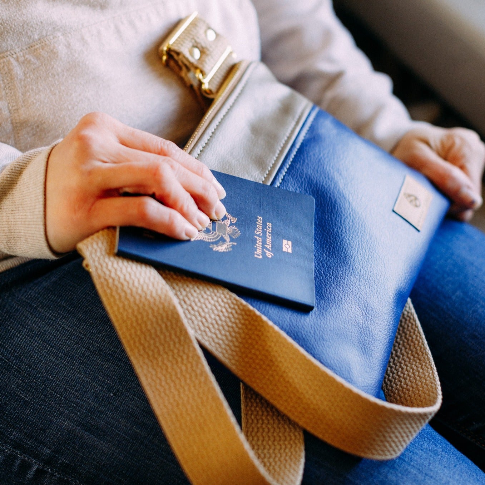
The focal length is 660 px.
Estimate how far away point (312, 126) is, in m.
0.493
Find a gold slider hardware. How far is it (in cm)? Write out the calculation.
Pixel: (174, 37)
Edge pixels: (162, 62), (194, 11)
Apparent span = sqrt((194 - 162)**2 + (62 - 11)**2) = 60 px
Real span ~ 4.3 cm
Depth = focal length * real span / apparent span = 660 * 4.3 / 60 = 47.3 cm
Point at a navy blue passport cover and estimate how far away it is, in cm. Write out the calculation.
Pixel: (244, 244)
Edge pixels: (118, 244), (311, 245)
Apparent span = sqrt((311 - 118)**2 + (245 - 244)**2) = 193 px
Real span ~ 11.6 cm
Depth = focal length * real span / apparent span = 660 * 11.6 / 193 = 39.7 cm
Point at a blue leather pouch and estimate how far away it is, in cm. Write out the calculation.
Pixel: (354, 248)
Edge pixels: (347, 128), (358, 387)
Apparent span = sqrt((358 - 347)**2 + (387 - 128)**2) = 259 px
Real span ~ 17.8 cm
Depth = focal length * real span / apparent span = 660 * 17.8 / 259 = 45.4 cm
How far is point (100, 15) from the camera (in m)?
0.444
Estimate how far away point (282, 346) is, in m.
0.374
